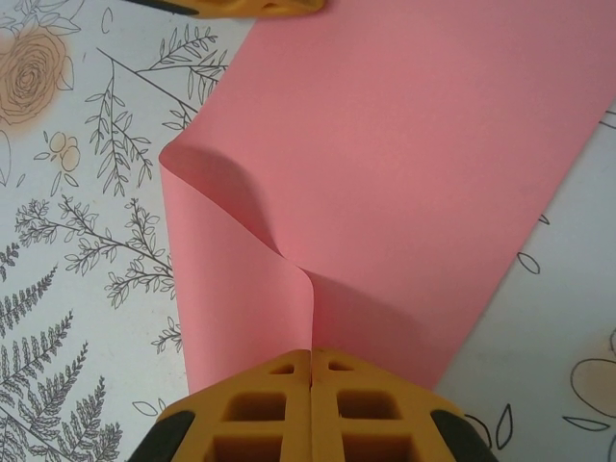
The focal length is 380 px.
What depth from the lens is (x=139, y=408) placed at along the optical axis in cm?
11.2

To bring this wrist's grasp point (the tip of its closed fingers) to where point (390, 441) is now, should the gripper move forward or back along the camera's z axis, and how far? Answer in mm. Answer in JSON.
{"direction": "back", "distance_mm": 34}

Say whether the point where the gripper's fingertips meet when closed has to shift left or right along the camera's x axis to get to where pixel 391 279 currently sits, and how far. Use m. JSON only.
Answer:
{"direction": "right", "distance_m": 0.020}

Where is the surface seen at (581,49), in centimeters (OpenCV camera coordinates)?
(6.4, -4.2, 8.8)

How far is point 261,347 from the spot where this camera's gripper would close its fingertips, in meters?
0.015

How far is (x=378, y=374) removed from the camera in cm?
7.6

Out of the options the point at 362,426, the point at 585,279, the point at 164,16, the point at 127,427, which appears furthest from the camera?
the point at 164,16

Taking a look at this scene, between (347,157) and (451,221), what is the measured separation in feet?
0.103

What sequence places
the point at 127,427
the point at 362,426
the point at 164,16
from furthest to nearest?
1. the point at 164,16
2. the point at 127,427
3. the point at 362,426

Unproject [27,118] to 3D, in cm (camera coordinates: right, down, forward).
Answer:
(-11.2, -4.4, 15.0)

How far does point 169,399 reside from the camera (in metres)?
0.110

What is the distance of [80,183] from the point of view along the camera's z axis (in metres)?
0.134

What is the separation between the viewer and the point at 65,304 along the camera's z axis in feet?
0.420

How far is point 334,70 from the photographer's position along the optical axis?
0.107 meters

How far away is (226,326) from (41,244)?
0.275 ft

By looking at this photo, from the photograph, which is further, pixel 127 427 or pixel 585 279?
pixel 127 427

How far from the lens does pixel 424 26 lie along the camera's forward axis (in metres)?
0.099

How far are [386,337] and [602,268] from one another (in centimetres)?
4.9

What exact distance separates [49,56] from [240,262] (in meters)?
0.124

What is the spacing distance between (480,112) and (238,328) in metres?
0.083

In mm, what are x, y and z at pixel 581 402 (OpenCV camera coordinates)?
(57, 36, 78)

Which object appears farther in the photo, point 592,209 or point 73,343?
point 73,343

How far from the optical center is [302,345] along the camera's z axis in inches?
3.85

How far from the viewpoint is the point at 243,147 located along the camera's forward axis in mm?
114

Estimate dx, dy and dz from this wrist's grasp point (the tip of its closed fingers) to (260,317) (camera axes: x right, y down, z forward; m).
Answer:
(-0.014, -0.011, 0.009)

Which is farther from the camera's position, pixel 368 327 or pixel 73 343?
pixel 73 343

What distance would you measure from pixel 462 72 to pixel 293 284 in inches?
2.71
